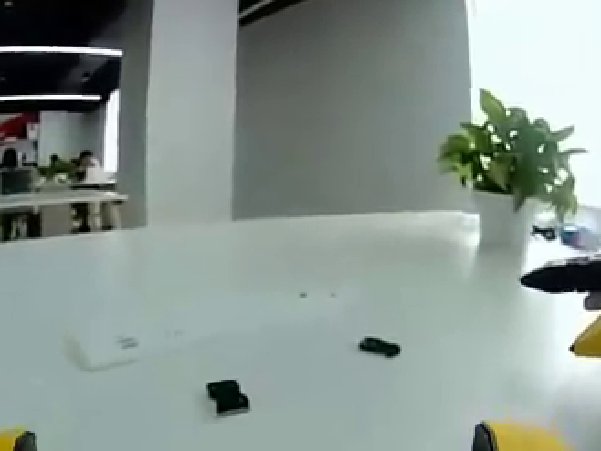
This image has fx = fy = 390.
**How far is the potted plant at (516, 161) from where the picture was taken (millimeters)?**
approx. 727 mm

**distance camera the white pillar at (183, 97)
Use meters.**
approx. 2.52 m

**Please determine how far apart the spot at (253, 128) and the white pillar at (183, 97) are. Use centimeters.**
approx. 107 cm

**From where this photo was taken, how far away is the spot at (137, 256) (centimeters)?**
approx. 55 cm

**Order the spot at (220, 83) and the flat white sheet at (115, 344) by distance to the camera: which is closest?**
the flat white sheet at (115, 344)

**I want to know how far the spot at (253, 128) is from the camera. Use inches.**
approx. 139 in

